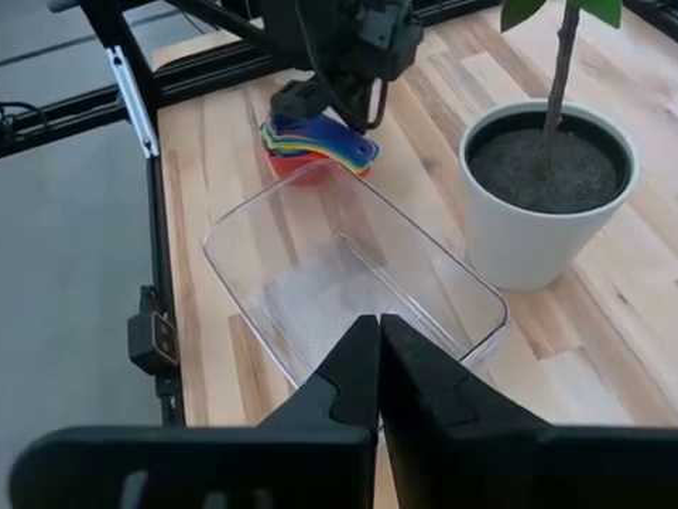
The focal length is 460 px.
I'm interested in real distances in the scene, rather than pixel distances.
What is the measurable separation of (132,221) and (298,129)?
146.4cm

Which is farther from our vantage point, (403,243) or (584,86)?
(584,86)

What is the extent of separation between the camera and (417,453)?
72 millimetres

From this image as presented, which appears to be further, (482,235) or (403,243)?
(403,243)

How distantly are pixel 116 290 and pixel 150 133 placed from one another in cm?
110.3

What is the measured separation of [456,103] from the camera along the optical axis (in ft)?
2.04

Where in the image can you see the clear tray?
(352, 289)

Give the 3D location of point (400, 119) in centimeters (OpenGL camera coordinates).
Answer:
(8.2, 18.1, -61.9)

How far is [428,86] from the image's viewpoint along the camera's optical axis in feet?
2.14

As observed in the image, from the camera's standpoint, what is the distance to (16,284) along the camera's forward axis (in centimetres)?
165.6

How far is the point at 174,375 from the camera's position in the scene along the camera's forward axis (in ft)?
1.45

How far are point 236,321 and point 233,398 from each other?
0.262 feet

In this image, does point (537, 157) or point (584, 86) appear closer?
point (537, 157)

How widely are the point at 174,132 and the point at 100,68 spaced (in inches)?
86.75

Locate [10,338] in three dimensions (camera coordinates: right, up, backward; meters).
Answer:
(-1.106, -0.283, -1.523)

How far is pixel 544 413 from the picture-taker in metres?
0.38

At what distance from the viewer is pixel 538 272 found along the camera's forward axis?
40.7cm

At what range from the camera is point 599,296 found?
1.417 feet
